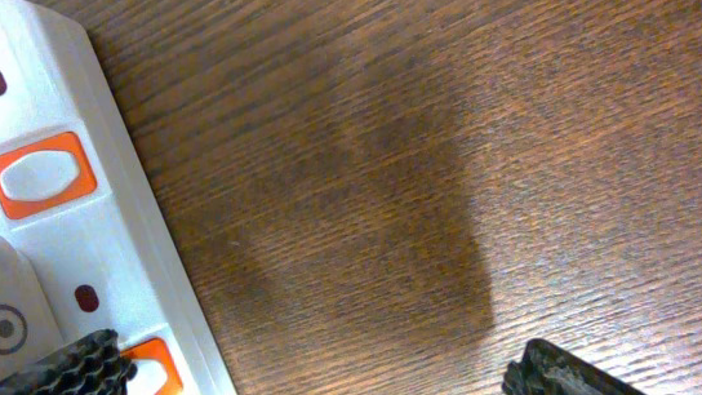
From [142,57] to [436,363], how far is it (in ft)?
0.389

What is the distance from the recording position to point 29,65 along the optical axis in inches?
3.68

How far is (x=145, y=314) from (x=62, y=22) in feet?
0.252

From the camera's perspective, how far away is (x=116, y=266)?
0.097 meters

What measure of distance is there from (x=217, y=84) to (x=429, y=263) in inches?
2.98

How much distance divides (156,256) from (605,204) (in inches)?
4.47

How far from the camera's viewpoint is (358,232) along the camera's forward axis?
0.115m

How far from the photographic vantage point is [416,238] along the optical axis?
11.3 cm

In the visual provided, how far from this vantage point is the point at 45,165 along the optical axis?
94mm

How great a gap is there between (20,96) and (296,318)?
89 millimetres

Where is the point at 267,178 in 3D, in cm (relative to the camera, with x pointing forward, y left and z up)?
(11.5, 2.3, 0.5)

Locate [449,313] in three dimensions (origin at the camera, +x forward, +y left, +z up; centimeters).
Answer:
(11.4, -2.6, -3.1)

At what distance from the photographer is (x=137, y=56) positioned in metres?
0.115

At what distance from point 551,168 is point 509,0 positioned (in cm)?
4.3

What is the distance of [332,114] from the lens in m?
0.112

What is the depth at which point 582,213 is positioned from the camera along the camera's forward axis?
10.9cm

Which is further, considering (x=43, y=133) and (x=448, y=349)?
(x=448, y=349)

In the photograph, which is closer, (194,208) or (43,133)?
(43,133)

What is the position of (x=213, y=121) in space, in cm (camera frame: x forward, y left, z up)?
(11.5, 3.8, 2.1)

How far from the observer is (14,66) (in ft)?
0.305
